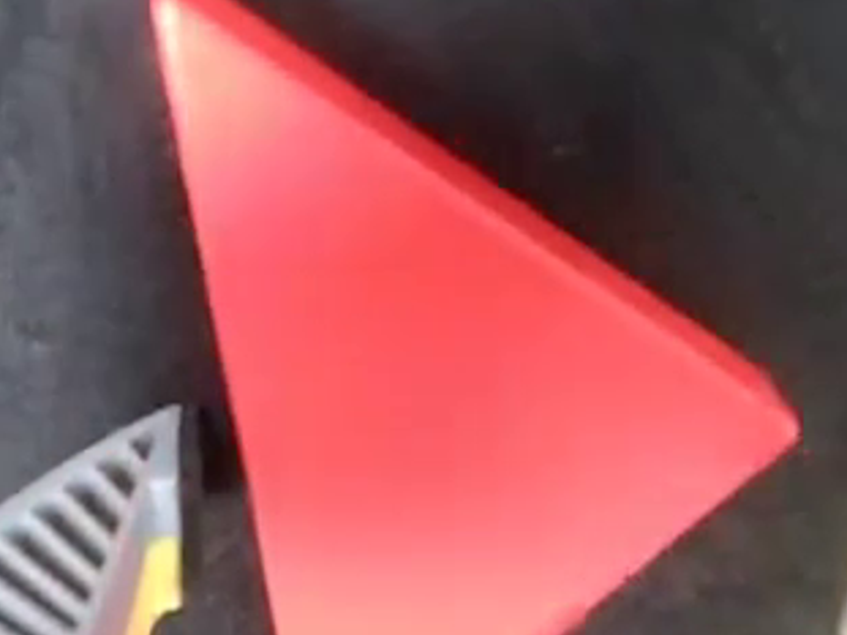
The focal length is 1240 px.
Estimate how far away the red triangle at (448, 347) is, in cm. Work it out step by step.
True span ≈ 3.6 cm
Endpoints: (230, 392), (665, 304)
Apparent span = √((665 − 230)² + (392 − 304)²) = 444 px
Distance = focal length × true span ÷ apparent span = 1240 × 3.6 ÷ 444 = 10.1 cm
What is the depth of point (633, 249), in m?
0.099
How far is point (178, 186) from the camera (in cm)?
9.3
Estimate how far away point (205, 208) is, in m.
0.093
